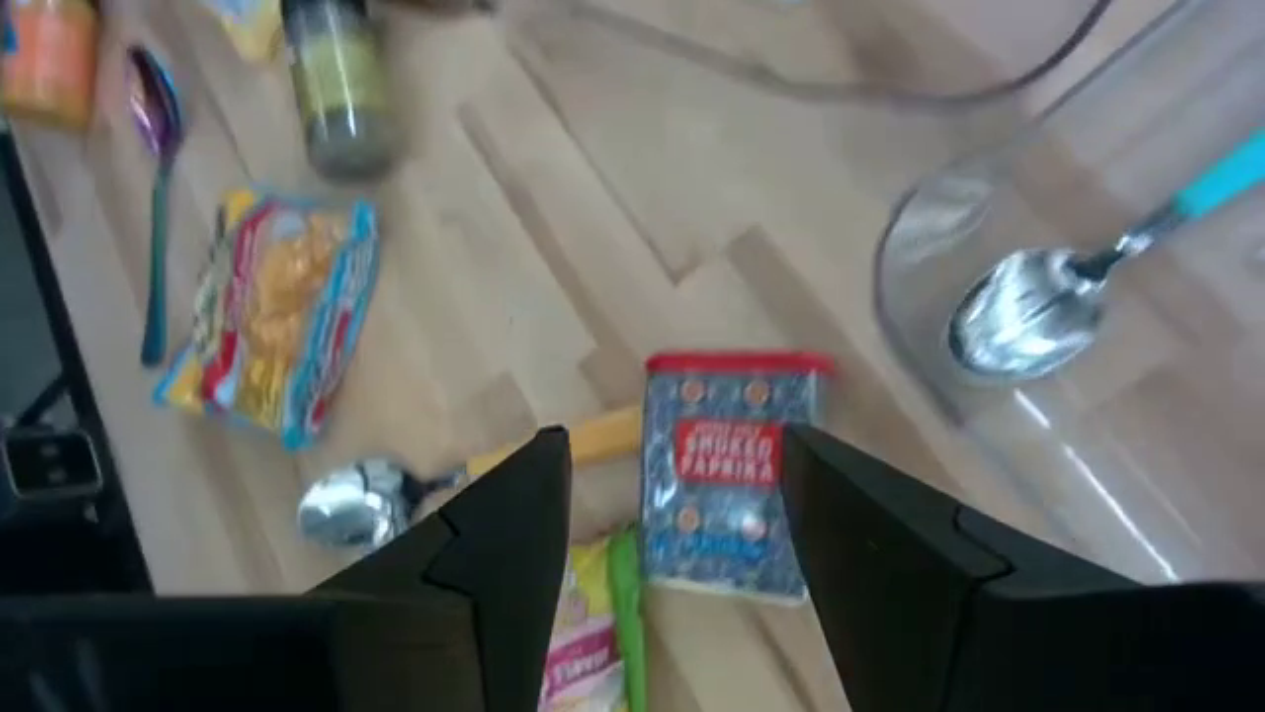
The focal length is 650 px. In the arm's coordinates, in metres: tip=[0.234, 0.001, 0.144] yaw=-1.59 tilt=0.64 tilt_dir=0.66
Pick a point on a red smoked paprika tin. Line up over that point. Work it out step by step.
Red smoked paprika tin: at (722, 501)
Spot straight below the gripper: (827, 446)
Gap right in the picture ≈ -0.028 m
Gap up in the picture ≈ -0.019 m
Picture right, in the arm's axes = (cos(yaw), sin(yaw)) = (cos(-1.59), sin(-1.59)) = (-0.019, -1.000)
Picture up, in the arm's axes = (-sin(yaw), cos(yaw)) = (1.000, -0.019)
Move = gap right × picture right + gap up × picture up = -0.028 × (-0.019, -1.000) + (-0.019) × (1.000, -0.019) = (-0.018, 0.028) m
Target = tip + move = (0.234, 0.001) + (-0.018, 0.028) = (0.216, 0.029) m
Distance to move = √((-0.018)² + 0.028²) = 0.033 m
Lined up before moving (within 0.02 m)? 0.033 ≥ 0.02, so no
